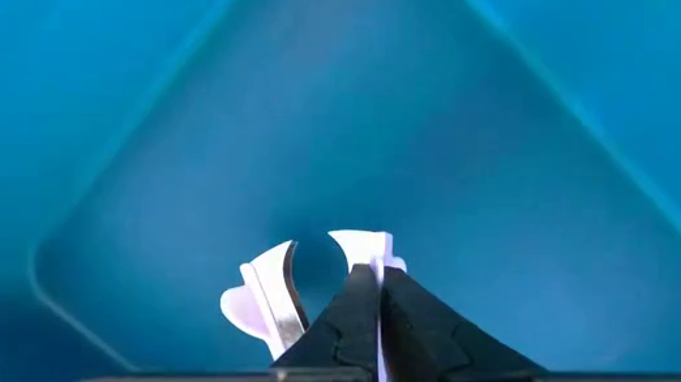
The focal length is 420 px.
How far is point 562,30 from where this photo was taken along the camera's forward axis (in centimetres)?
12.8

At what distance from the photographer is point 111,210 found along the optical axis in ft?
0.488

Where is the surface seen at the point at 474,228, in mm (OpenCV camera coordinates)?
(45, 13, 144)

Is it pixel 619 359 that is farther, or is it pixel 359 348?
pixel 619 359

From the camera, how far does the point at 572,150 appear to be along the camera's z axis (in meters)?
0.137

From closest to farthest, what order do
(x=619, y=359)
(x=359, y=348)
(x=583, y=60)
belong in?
(x=359, y=348) → (x=583, y=60) → (x=619, y=359)

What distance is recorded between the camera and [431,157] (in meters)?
0.139

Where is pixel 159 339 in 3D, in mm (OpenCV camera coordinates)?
(-69, 57, 157)

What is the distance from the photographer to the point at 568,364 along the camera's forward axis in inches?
6.02

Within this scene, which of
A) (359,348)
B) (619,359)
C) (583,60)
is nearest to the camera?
(359,348)

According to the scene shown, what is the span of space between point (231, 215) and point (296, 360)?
94mm

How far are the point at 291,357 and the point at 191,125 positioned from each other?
102 mm

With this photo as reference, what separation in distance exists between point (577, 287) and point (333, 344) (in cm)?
11.8

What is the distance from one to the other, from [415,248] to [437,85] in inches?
2.15

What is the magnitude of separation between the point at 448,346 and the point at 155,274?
0.401 ft

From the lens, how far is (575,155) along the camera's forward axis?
13.7 cm

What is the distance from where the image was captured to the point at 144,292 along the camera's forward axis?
154 mm

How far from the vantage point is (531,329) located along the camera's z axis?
151 mm

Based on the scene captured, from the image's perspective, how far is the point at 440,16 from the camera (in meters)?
0.130

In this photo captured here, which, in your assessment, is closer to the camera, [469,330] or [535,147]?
[469,330]

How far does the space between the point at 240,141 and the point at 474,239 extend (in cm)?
8.6

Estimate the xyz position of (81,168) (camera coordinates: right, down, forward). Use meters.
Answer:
(-0.089, -0.008, 0.143)

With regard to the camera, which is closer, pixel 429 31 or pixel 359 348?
pixel 359 348
